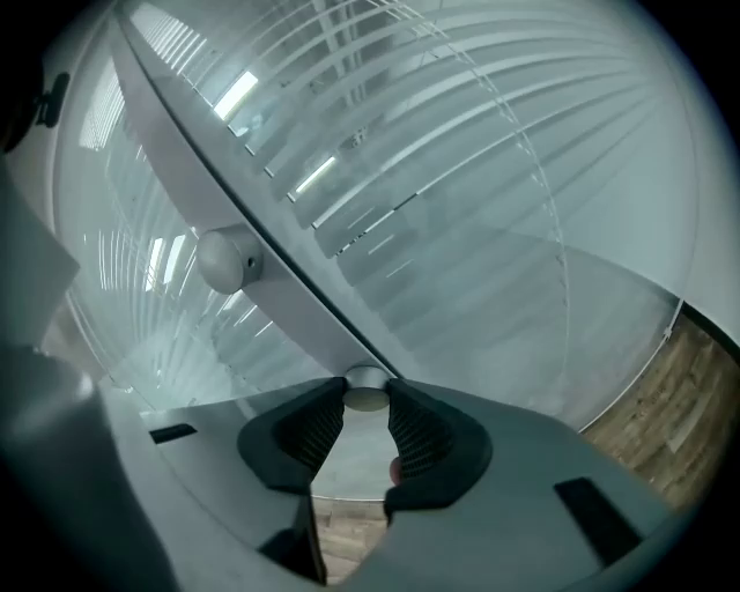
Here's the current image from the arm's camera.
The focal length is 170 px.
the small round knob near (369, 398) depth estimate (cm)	10.0
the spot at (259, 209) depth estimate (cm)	9.7
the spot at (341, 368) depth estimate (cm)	10.8
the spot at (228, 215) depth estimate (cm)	8.3
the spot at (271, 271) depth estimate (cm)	9.7
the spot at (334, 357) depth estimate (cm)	10.8
